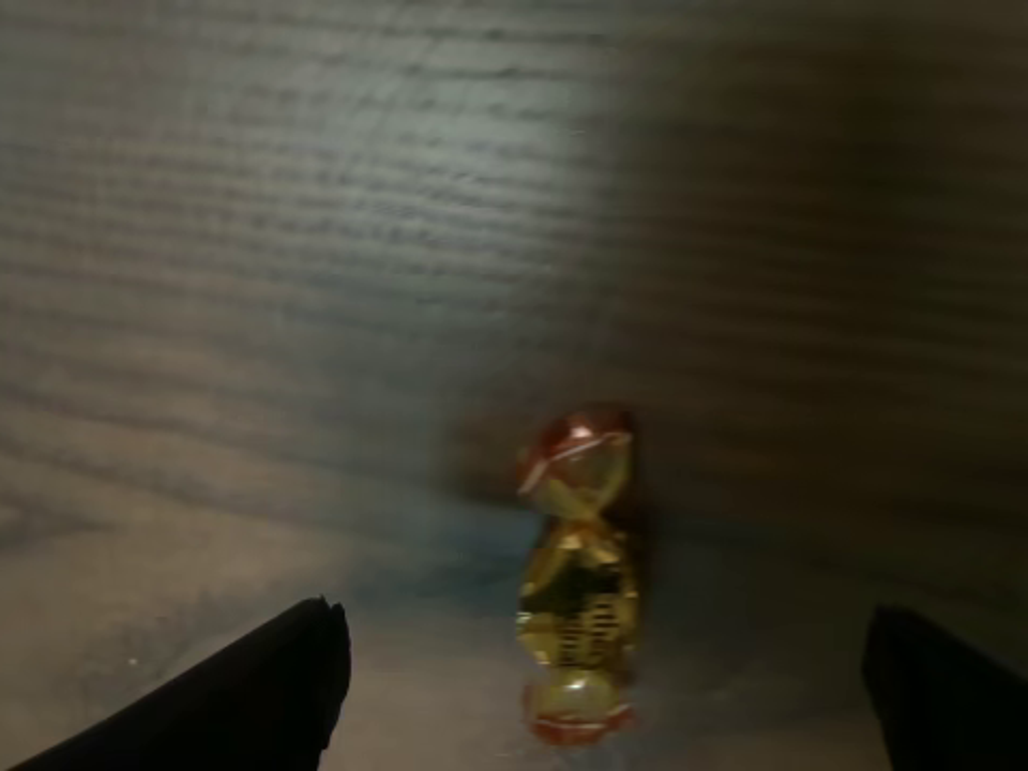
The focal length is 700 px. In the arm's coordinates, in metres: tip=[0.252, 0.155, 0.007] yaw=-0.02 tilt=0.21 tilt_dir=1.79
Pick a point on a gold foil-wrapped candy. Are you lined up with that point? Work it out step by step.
Gold foil-wrapped candy: pixel (579, 583)
Spot straight below the gripper: (623, 552)
Gap right in the image ≈ -0.007 m
Gap up in the image ≈ -0.005 m
Image right, in the arm's axes = (cos(yaw), sin(yaw)) = (cos(-0.02), sin(-0.02)) = (1.000, -0.020)
Image up, in the arm's axes = (-sin(yaw), cos(yaw)) = (0.020, 1.000)
Move = gap right * image right + gap up * image up = -0.007 * (1.000, -0.020) + (-0.005) * (0.020, 1.000) = (-0.007, -0.005) m
New position = tip + move = (0.252, 0.155) + (-0.007, -0.005) = (0.245, 0.150) m
Length of the move = sqrt((-0.007)^2 + (-0.005)^2) = 0.009 m
Lined up (within 0.02 m)? 0.009 < 0.02, so yes
